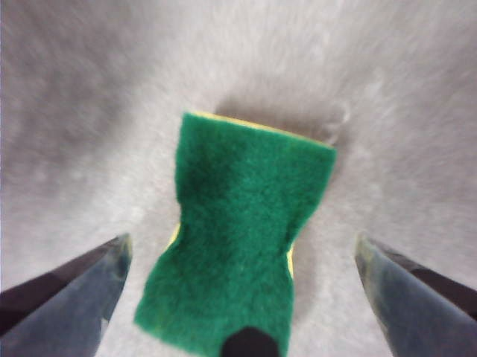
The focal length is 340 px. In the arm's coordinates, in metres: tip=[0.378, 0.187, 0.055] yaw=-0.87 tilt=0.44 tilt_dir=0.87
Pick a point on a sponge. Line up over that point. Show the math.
Sponge: pixel (252, 180)
Going straight down, the gripper lands at: (244, 242)
Gap right in the picture ~ 0.003 m
Gap up in the picture ~ 0.025 m
Picture right, in the arm's axes = (cos(yaw), sin(yaw)) = (cos(-0.87), sin(-0.87)) = (0.645, -0.764)
Picture up, in the arm's axes = (-sin(yaw), cos(yaw)) = (0.764, 0.645)
Move = gap right * picture right + gap up * picture up = 0.003 * (0.645, -0.764) + 0.025 * (0.764, 0.645) = (0.021, 0.014) m
Target = tip + move = (0.378, 0.187) + (0.021, 0.014) = (0.399, 0.201) m
Distance to move = sqrt(0.021**2 + 0.014**2) = 0.025 m
Lined up before moving (within 0.02 m)? 0.025 >= 0.02, so no
